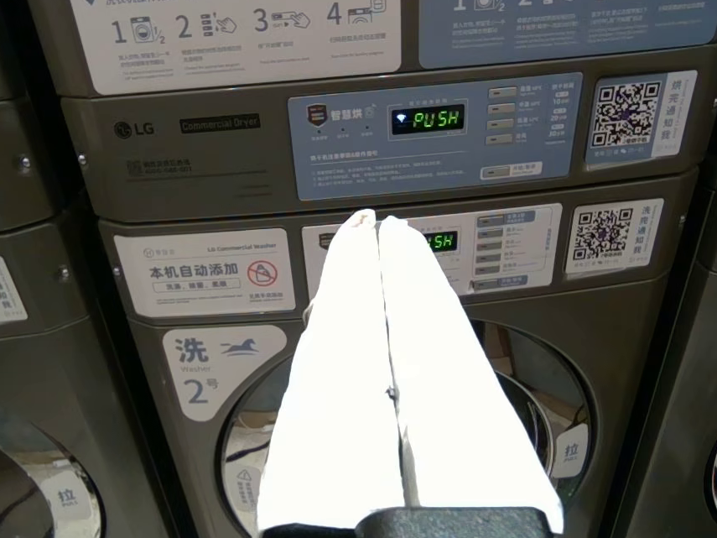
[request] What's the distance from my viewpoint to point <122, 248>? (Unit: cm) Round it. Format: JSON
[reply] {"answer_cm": 58}
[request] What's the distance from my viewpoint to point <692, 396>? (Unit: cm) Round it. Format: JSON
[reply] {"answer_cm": 76}
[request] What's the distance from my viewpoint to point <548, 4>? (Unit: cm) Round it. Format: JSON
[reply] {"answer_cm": 49}
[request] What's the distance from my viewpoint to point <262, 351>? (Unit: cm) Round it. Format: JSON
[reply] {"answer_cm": 65}
